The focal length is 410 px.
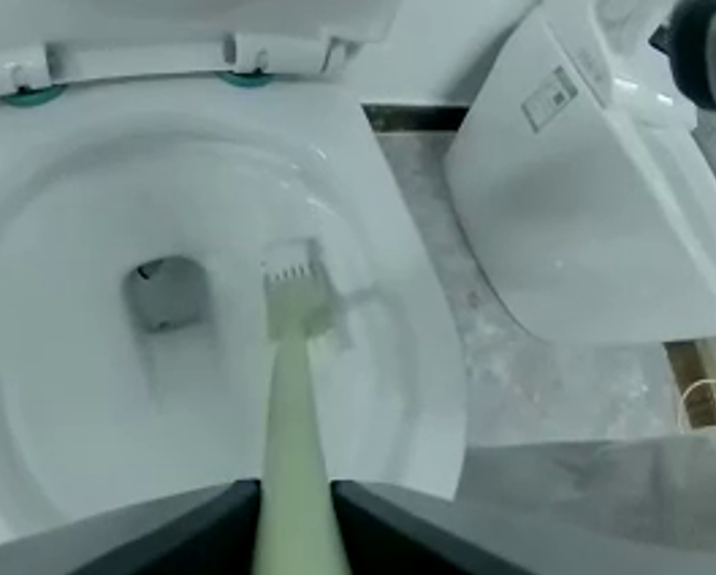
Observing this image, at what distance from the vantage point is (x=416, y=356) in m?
0.29

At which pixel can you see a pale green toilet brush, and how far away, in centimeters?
(296, 421), 12.0 centimeters

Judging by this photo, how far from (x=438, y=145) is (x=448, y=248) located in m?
0.28

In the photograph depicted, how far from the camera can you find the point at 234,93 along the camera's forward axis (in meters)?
0.29

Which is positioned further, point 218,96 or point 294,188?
point 294,188

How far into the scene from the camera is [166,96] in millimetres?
269

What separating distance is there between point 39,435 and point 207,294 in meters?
0.23

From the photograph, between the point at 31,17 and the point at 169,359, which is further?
the point at 169,359

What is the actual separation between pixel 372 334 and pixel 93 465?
235 mm

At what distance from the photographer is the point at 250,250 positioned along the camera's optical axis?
396 mm

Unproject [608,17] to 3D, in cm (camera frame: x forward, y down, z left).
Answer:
(51.5, -39.4, -38.3)

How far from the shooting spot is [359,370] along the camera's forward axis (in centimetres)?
32.7

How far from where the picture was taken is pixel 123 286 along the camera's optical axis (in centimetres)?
37.2

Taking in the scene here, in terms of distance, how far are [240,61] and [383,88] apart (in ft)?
1.94

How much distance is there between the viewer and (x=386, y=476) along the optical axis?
271 millimetres

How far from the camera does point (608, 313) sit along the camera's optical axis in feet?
2.25

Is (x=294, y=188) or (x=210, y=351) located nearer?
(x=294, y=188)

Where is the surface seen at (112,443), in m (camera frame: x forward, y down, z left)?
(0.271, 0.123, 0.188)
